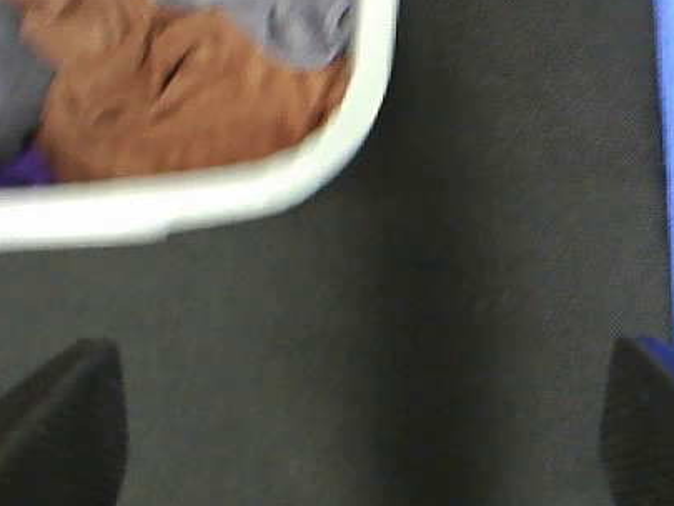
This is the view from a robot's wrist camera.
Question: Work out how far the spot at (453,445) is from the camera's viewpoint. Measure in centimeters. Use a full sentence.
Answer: The depth of the spot at (453,445) is 41.1 centimeters.

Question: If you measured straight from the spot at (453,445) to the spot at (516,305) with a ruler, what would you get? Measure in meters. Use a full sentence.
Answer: The spot at (453,445) and the spot at (516,305) are 0.075 meters apart.

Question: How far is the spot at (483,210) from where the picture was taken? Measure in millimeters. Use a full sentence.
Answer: The z-distance from the camera to the spot at (483,210) is 418 millimeters.

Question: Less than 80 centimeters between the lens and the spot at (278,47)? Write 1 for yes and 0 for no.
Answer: 1

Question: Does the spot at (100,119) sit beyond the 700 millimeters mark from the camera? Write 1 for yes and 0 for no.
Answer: 0

